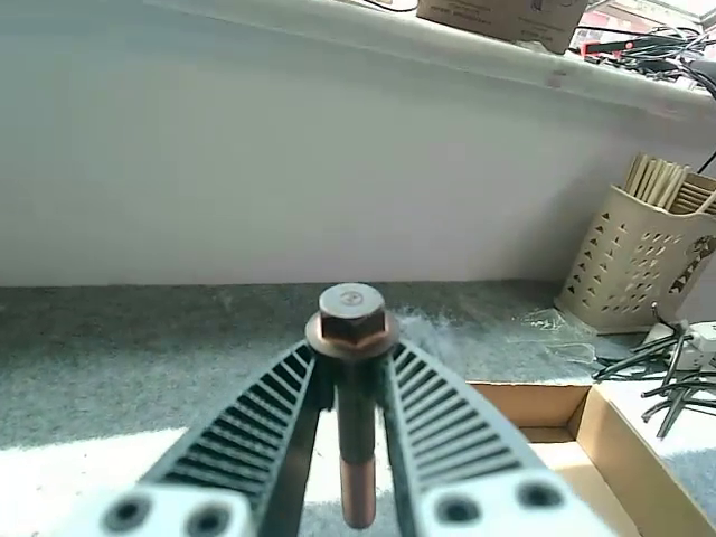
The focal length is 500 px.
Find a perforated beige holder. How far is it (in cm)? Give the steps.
Position in the image: (644, 254)
Opposite edges: (607, 332), (665, 211)
Size in the image = √((665 − 607)² + (332 − 211)²) = 134 px
Actual size ≈ 15.5 cm
Distance from the camera = focal length × actual size ÷ size in the image = 500 × 15.5 ÷ 134 = 57.8 cm
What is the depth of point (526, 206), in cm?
59.8
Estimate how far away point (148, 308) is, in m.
0.45
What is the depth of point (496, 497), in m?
0.07
